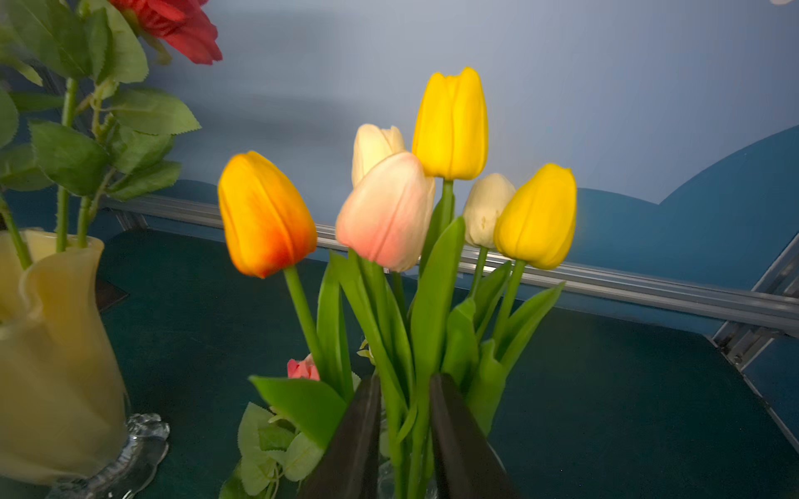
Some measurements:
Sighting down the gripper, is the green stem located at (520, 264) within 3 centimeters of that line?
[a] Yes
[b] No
b
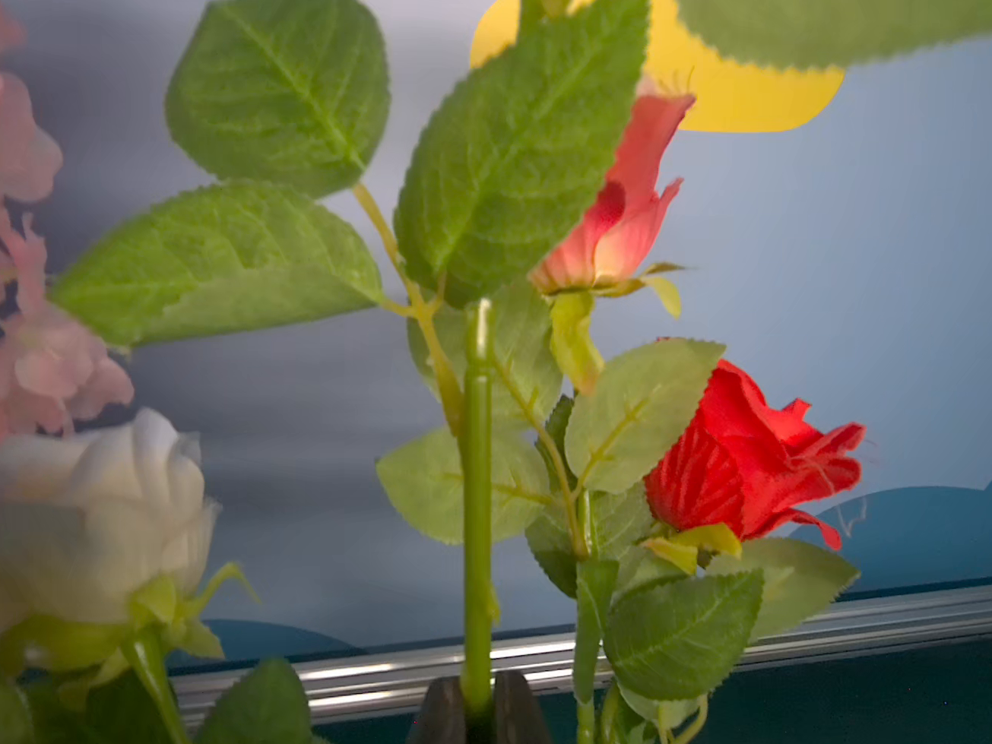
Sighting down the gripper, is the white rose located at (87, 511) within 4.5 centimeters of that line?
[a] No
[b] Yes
a
